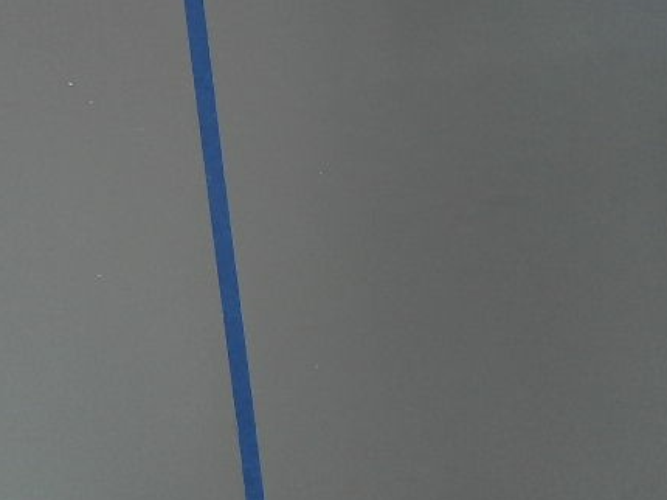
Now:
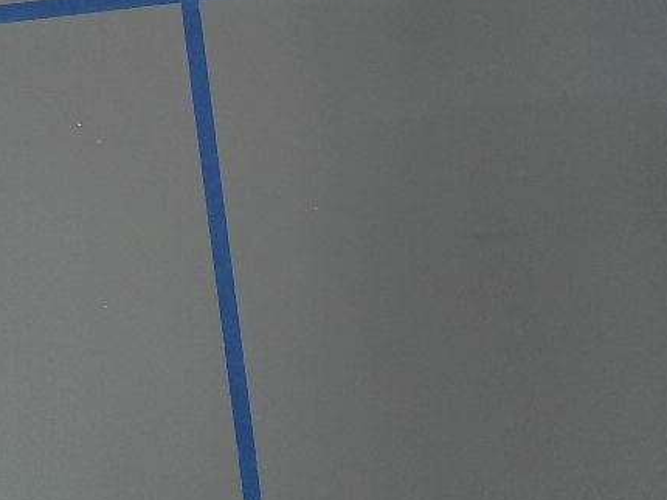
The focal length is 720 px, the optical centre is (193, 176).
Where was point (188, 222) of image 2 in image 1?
[186, 188]
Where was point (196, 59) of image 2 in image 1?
[194, 14]
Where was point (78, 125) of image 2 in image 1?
[69, 84]
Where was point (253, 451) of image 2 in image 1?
[254, 426]
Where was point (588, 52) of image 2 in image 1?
[612, 6]
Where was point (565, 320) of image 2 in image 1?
[582, 290]
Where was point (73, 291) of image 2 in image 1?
[65, 259]
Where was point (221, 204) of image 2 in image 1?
[220, 168]
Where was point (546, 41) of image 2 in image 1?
out of view
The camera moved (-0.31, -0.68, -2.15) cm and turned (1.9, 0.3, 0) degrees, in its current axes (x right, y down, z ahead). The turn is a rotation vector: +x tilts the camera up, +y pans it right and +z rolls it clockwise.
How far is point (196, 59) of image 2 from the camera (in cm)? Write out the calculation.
Match in image 1: (194, 14)
Lens distortion: small
Without the rotation = (194, 14) rotated by (-1.9, -0.3, 0) degrees = (190, 39)
Parallax in y = 39 - 59 = -20 px
Pixels from centre = 39 - 176 = -137 px
Depth = (focal length * move down - pixels from centre * move ahead) / parallax = (720 * (-0.68) - (-137) * (-2.15)) / (-20) = (-489.6 - 294.55) / (-20) = -784.15 / (-20) = 39.2 cm
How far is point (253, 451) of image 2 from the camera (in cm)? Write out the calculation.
Match in image 1: (254, 426)
Lens distortion: small
Without the rotation = (254, 426) rotated by (-1.9, -0.3, 0) degrees = (251, 453)
Parallax in x = 251 - 253 = -2 px, too small to triangulate
Depth ≈ 40.4 cm
